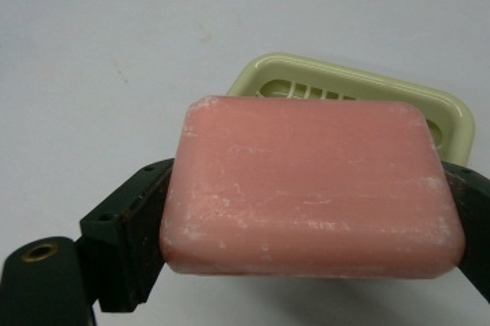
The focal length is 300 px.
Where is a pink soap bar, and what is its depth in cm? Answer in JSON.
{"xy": [309, 190], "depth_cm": 7.2}
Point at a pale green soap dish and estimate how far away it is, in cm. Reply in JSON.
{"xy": [281, 74], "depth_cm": 17.8}
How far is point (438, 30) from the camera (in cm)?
20.9
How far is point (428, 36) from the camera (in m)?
0.21
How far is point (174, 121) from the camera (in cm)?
20.5
